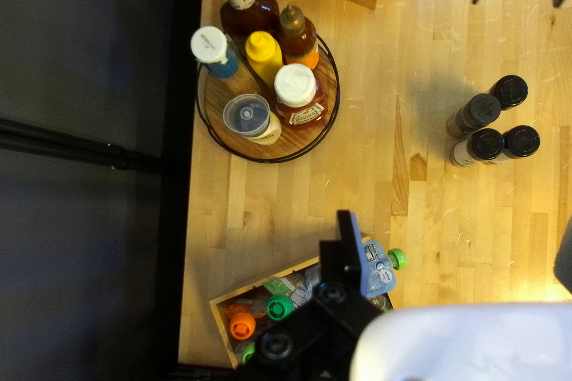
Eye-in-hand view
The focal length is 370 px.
Q: Can you estimate how wide the spice jar at <480, 147> actually is? No need to be exact.
A: Around 4 cm, I'd say.
Q: What depth does the camera see the green cap at <279, 304> at? No need to be exact.
A: The depth is 48 cm.
Q: Find the distance between the green cap at <279, 304> and the spice jar at <480, 147>. No need to be exact.
A: Roughly 35 cm.
